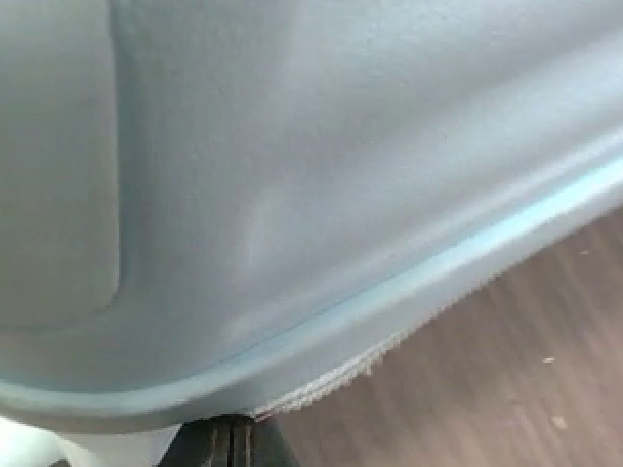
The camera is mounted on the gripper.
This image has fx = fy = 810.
Where along the depth axis is pixel (318, 427), counting from the camera? No need to be exact.
=> approximately 0.25 m
Tell me how far into the scene pixel (333, 408) sits, measured from the camera. No need to be exact.
=> approximately 0.25 m
Tell me how far it is between pixel (597, 324) and pixel (240, 422). No need to be exact.
=> approximately 0.19 m
How far from the camera would you say pixel (597, 324) is? No need to be exact.
=> approximately 0.29 m
checking depth order, pixel (240, 422) or pixel (361, 396) nearer the camera?
=> pixel (240, 422)
Pixel (505, 455) closer than 0.5 m to the lens?
=> yes
Between pixel (505, 455) and pixel (333, 408), what's the distance? No need to be exact.
=> approximately 0.06 m
